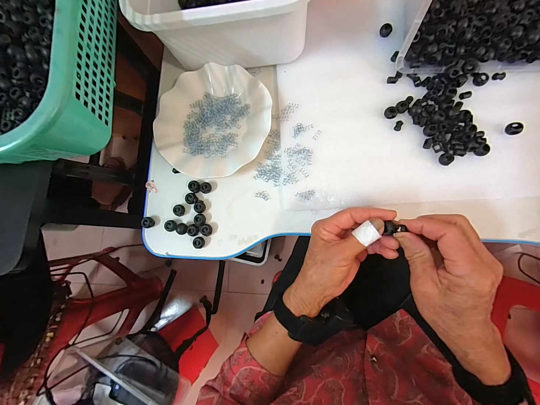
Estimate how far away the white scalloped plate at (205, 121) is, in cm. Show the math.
Opposite edges: (153, 122), (271, 122)
True size: about 18.6 cm
Size in pixels = 271 - 153 = 118 px
Focal length: about 230 px
Depth = focal length * true size / size in pixels = 230 * 18.6 / 118 = 36.3 cm
